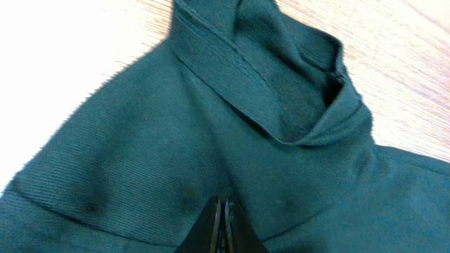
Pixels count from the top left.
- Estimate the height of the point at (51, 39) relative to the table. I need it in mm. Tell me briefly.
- It's 0 millimeters up.
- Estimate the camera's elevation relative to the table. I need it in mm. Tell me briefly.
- It's 114 millimeters up.
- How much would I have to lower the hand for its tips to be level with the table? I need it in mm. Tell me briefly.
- The drop is 20 millimeters.
